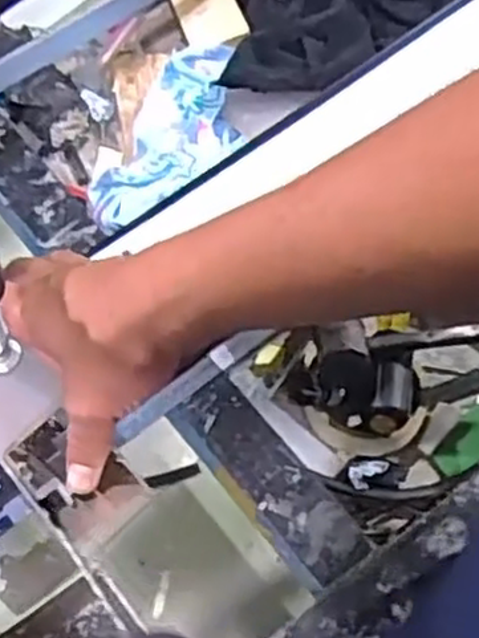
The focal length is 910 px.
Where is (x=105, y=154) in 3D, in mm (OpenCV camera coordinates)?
(-114, -138, 769)

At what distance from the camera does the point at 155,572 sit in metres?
1.32

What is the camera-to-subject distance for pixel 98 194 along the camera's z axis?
721mm

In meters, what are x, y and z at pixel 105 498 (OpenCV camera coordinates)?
(-0.070, 0.093, 0.464)

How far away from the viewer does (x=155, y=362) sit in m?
0.41

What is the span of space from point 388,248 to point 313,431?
13.15 inches

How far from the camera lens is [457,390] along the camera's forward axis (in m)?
0.70

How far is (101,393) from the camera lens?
419 millimetres

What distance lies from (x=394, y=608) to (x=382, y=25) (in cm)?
51.4

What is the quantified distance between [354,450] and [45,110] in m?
0.36

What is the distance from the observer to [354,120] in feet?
2.04

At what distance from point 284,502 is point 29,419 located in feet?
0.59

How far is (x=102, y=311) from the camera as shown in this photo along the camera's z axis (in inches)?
16.11

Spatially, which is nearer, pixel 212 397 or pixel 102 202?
pixel 212 397

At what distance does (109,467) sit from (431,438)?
0.29m

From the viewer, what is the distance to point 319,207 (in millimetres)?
360

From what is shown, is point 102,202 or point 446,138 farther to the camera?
point 102,202

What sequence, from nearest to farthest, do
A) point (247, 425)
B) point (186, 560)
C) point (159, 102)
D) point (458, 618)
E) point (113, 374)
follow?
point (458, 618), point (113, 374), point (247, 425), point (159, 102), point (186, 560)

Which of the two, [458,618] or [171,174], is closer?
[458,618]

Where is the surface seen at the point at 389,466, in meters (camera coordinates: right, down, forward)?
(0.105, 0.105, 0.656)

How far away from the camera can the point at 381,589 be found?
54.0 centimetres

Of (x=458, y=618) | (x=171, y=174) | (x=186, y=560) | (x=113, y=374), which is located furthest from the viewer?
(x=186, y=560)

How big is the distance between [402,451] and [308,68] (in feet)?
1.07
